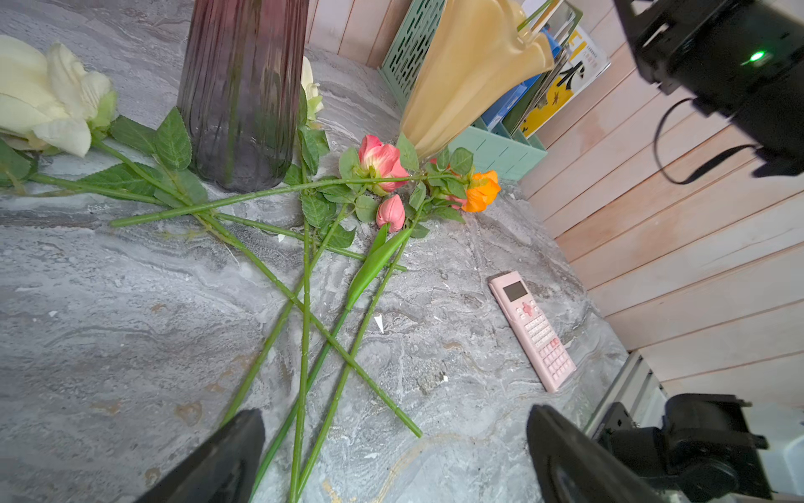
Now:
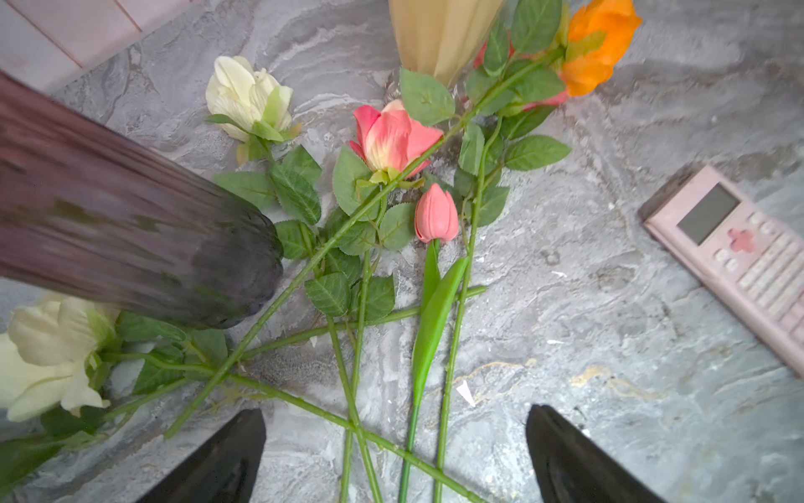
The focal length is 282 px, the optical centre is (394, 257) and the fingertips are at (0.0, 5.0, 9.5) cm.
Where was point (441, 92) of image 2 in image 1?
[414, 157]
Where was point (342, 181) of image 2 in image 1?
[345, 161]
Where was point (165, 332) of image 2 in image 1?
[171, 156]
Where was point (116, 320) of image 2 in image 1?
[116, 118]
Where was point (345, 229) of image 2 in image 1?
[339, 182]
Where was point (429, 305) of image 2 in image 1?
[374, 254]
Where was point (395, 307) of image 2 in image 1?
[348, 249]
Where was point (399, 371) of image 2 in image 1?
[338, 288]
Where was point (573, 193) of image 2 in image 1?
[459, 252]
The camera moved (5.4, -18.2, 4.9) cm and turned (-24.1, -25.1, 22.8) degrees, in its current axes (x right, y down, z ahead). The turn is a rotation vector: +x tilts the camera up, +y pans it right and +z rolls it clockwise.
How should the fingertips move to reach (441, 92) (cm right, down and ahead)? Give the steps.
Same point in image 1: (414, 157)
Lens distortion: small
With the camera's turn undone = (414, 157) rotated by (24.1, 25.1, -22.8) degrees = (485, -67)
Shift in y = -67 − 92 = -159 px
Pixels from centre = -67 − 257 = -324 px
Depth = (focal length × move down − pixels from centre × move ahead) / shift = (282 × (-18.2) − (-324) × 4.9) / (-159) = (-5132.4 − (-1587.6)) / (-159) = -3544.8 / (-159) = 22.3 cm
Right of the camera ≈ 3.7 cm
Down from the camera ≈ -12.2 cm
Offset = (right, down, depth) − fingertips = (3.7, -12.2, 22.3) − (0.0, 5.0, 9.5) = (3.7, -17.2, 12.8) cm
Between the fingers? no
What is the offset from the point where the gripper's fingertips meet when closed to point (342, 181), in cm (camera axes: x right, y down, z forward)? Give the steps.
Same point in image 1: (345, 161)
Lens distortion: small
With the camera's turn undone = (345, 161) rotated by (24.1, 25.1, -22.8) degrees = (402, 10)
Shift in y = 10 − 181 = -171 px
Pixels from centre = 10 − 257 = -247 px
Depth = (focal length × move down − pixels from centre × move ahead) / shift = (282 × (-18.2) − (-247) × 4.9) / (-171) = (-5132.4 − (-1210.3)) / (-171) = -3922.1 / (-171) = 22.9 cm
Right of the camera ≈ -4.3 cm
Down from the camera ≈ -5.7 cm
Offset = (right, down, depth) − fingertips = (-4.3, -5.7, 22.9) − (0.0, 5.0, 9.5) = (-4.3, -10.7, 13.4) cm
Between the fingers? no
